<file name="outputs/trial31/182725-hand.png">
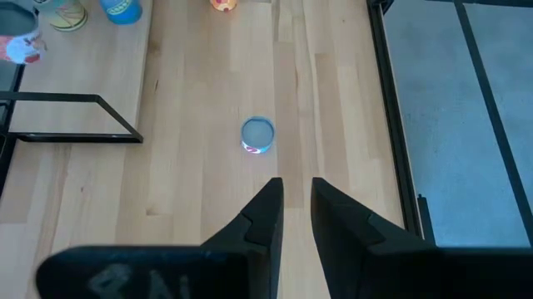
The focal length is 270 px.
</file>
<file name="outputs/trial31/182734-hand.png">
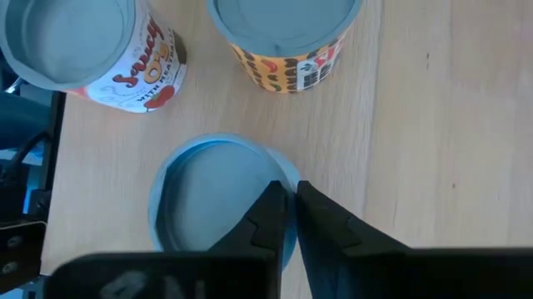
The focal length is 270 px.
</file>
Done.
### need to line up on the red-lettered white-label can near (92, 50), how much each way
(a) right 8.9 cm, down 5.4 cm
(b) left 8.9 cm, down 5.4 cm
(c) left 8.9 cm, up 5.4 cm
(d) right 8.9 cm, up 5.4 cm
c

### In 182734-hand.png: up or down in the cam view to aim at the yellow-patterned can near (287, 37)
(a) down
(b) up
b

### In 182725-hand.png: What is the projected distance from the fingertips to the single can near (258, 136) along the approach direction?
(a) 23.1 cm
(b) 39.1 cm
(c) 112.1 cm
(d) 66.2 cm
b

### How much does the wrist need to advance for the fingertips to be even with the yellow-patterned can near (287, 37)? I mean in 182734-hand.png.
2.2 cm

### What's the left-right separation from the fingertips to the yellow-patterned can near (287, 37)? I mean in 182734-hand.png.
left 0.2 cm

